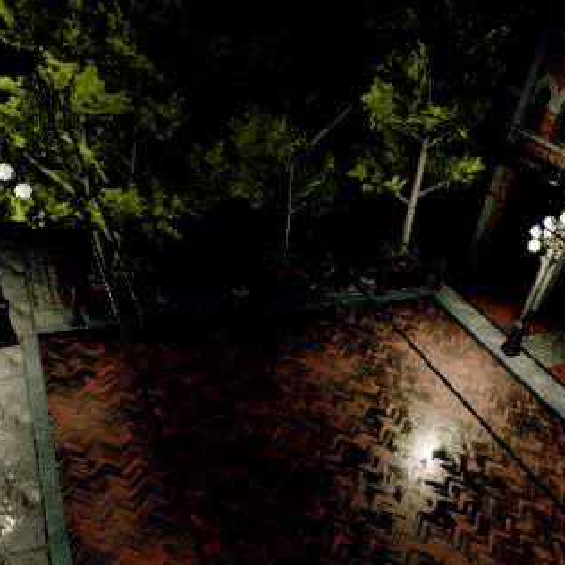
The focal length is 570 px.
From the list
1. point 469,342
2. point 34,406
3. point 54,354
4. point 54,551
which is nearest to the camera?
point 54,551

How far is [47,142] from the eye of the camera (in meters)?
9.90

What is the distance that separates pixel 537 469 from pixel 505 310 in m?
6.00

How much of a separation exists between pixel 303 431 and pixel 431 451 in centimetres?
249

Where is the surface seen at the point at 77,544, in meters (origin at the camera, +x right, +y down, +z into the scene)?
(-2.80, 3.71, 8.13)

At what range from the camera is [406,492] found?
9.43 metres

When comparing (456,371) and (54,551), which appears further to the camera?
(456,371)

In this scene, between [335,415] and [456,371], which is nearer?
[335,415]

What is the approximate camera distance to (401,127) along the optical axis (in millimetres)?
13061

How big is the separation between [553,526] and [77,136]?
36.9 ft

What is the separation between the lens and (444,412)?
11.4 metres

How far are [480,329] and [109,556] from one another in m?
10.1

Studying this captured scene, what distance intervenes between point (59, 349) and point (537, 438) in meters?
9.78

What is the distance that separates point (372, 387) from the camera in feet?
39.0

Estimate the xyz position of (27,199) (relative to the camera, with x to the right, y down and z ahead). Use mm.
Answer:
(-4273, -1329, 10843)

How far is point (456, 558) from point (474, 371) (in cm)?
535

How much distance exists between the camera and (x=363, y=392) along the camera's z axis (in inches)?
461

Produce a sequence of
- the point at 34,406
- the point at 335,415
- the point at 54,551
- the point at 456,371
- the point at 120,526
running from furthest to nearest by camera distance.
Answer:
1. the point at 456,371
2. the point at 335,415
3. the point at 34,406
4. the point at 120,526
5. the point at 54,551

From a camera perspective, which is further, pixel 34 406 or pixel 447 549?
pixel 34 406

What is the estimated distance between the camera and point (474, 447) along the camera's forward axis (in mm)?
10571

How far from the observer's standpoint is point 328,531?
8606 mm

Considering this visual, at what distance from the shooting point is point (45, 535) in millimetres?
8073

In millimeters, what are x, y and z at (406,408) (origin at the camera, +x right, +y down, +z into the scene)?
(2617, 2655, 11392)
